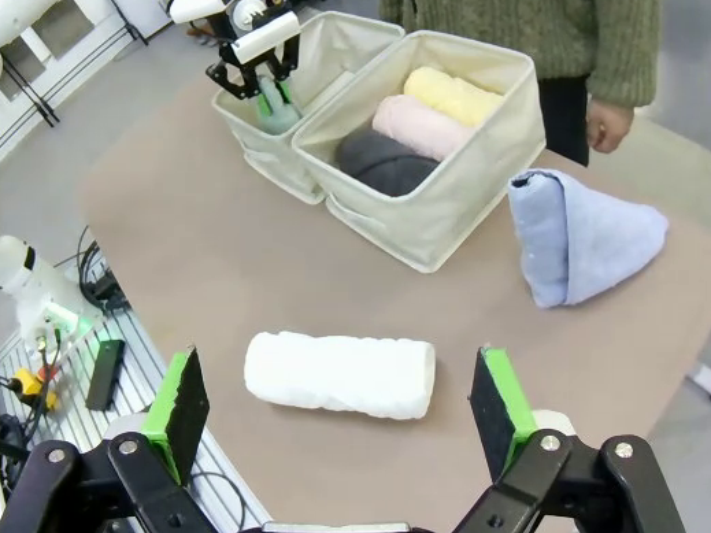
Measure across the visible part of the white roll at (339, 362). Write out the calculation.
True size ≈ 8.2 cm
Edges: (337, 411), (341, 335)
Size in pixels = √((341 − 337)² + (411 − 335)²) = 76 px
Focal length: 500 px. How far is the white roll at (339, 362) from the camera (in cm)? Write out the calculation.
Depth = focal length × true size ÷ size in pixels = 500 × 8.2 ÷ 76 = 53.9 cm
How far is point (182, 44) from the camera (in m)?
3.581
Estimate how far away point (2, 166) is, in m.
3.633
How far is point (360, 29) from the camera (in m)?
0.806
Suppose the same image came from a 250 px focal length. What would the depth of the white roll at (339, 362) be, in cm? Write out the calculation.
Depth = focal length × true size ÷ size in pixels = 250 × 8.2 ÷ 76 = 27.0 cm
